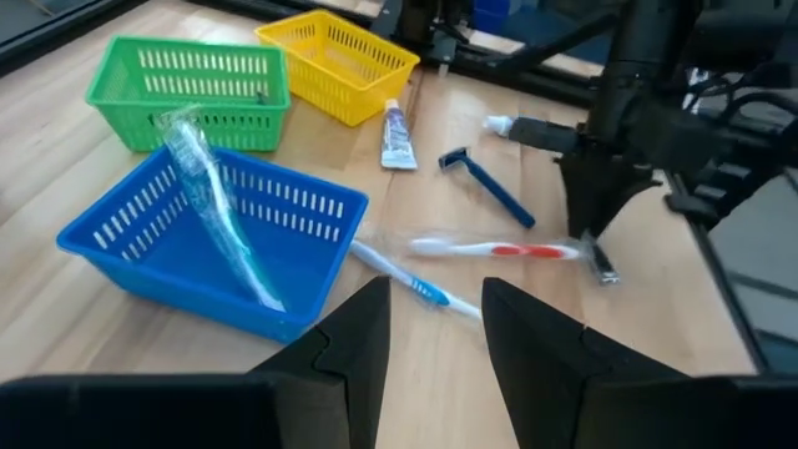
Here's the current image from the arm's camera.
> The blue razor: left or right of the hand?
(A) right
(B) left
A
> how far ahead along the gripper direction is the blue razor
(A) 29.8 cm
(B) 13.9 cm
A
